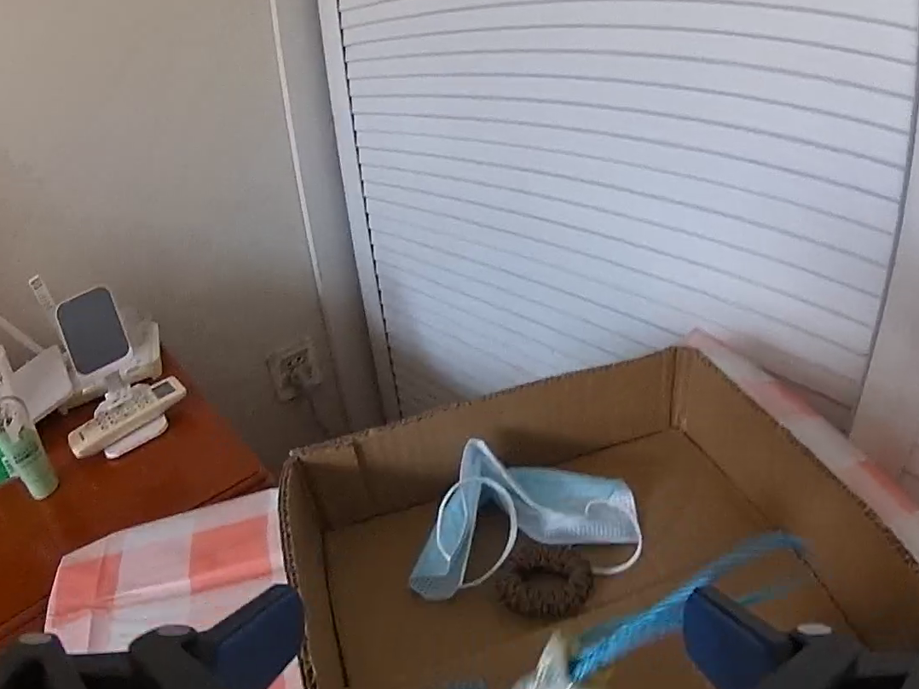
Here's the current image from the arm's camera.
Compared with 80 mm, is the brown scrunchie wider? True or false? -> false
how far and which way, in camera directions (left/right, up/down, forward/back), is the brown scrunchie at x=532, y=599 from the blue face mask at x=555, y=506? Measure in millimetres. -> left by 15 mm, down by 41 mm and back by 43 mm
